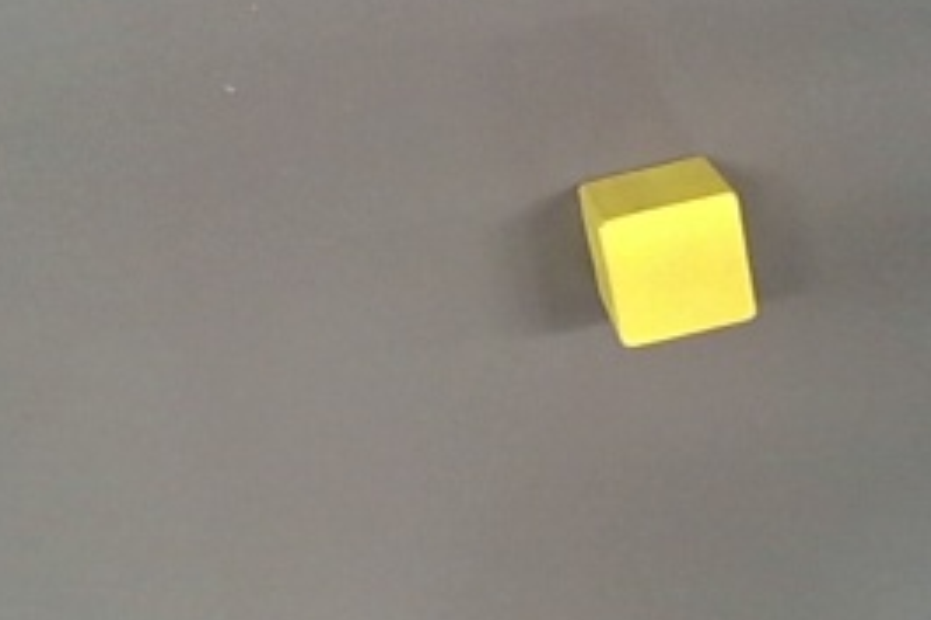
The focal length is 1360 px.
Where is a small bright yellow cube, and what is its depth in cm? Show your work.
Position in the image: (663, 222)
Endpoints: (651, 170), (689, 333)
Apparent size = sqrt((689 - 651)^2 + (333 - 170)^2) = 167 px
Real size ≈ 6.1 cm
Depth = focal length * real size / apparent size = 1360 * 6.1 / 167 = 49.7 cm
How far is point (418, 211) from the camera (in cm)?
51.2
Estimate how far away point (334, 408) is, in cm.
53.9
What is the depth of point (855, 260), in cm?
52.7
